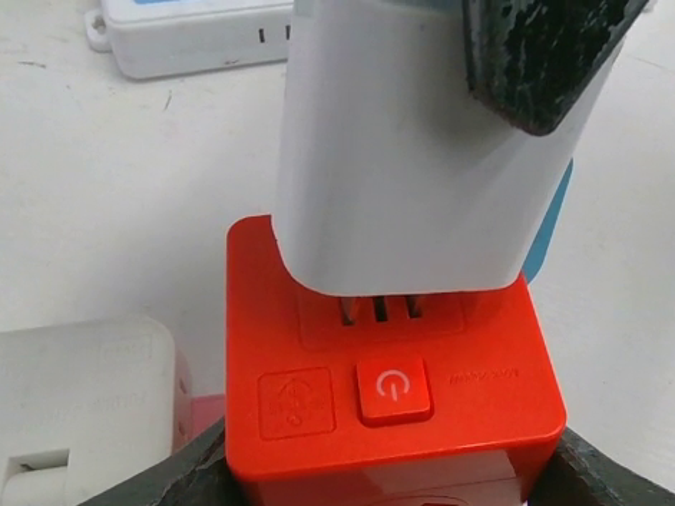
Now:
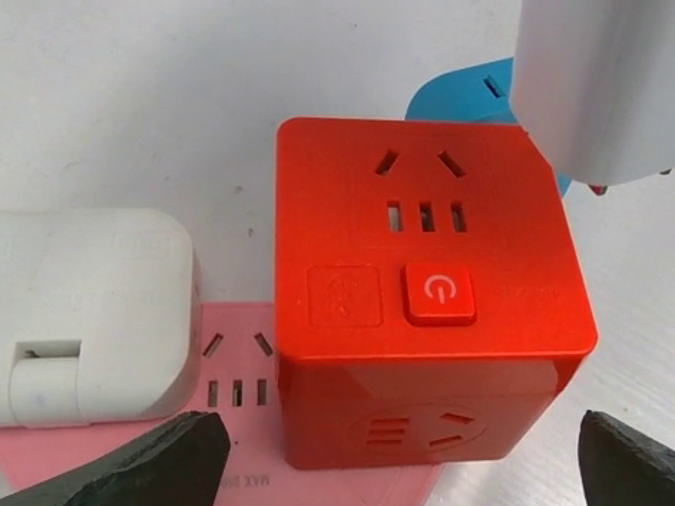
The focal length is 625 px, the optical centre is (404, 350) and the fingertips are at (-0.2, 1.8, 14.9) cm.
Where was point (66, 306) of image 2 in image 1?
[55, 417]
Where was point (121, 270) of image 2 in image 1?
[106, 377]
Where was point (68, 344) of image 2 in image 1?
[57, 454]
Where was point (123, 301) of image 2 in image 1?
[107, 408]
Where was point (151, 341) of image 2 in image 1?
[134, 443]
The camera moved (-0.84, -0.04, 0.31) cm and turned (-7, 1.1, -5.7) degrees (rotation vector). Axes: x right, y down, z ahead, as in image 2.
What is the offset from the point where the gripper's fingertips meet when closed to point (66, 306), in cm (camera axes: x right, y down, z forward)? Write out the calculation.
In image 1: (55, 417)
Lens distortion: small
With the camera's turn undone = (55, 417) rotated by (7, -1.1, 5.7) degrees = (39, 305)
Disparity in x = 39 - 66 = -27 px
Pixels from centre = 39 - 404 = -365 px
Depth = (focal length × move right - pixels from centre × move ahead) / disparity = (625 × (-0.84) - (-365) × 0.31) / (-27) = (-525 - (-113.15)) / (-27) = -411.85 / (-27) = 15.3 cm
Right of the camera = (x - centre x) × depth / focal length = (66 - 404) × 15.3 / 625 = -8.3 cm
Down from the camera = (y - centre y) × depth / focal length = (306 - 350) × 15.3 / 625 = -1.1 cm
From the fingertips = (right, down, depth) - fingertips = (-8.3, -1.1, 15.3) - (-0.2, 1.8, 14.9) = (-8.1, -2.9, 0.4) cm
If I closed now, would that point be between the fingertips? no
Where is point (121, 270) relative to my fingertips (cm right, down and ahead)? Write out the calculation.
In image 1: (106, 377)
Lens distortion: small
With the camera's turn undone = (106, 377) rotated by (7, -1.1, 5.7) degrees = (92, 270)
Disparity in x = 92 - 121 = -29 px
Pixels from centre = 92 - 404 = -312 px
Depth = (focal length × move right - pixels from centre × move ahead) / disparity = (625 × (-0.84) - (-312) × 0.31) / (-29) = (-525 - (-96.72)) / (-29) = -428.28 / (-29) = 14.8 cm
Right of the camera = (x - centre x) × depth / focal length = (121 - 404) × 14.8 / 625 = -6.7 cm
Down from the camera = (y - centre y) × depth / focal length = (270 - 350) × 14.8 / 625 = -1.9 cm
From the fingertips = (right, down, depth) - fingertips = (-6.7, -1.9, 14.8) - (-0.2, 1.8, 14.9) = (-6.5, -3.7, -0.1) cm
If I closed now, would that point be between the fingertips? no
